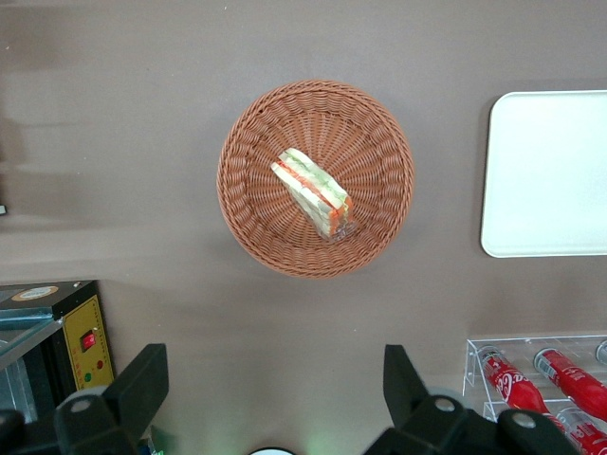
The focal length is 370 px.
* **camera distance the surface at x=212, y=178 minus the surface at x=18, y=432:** 19.6 inches
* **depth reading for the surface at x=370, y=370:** 26.4 inches
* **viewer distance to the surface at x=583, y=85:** 22.3 inches
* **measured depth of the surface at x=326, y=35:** 21.8 inches
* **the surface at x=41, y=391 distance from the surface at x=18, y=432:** 21.8 inches
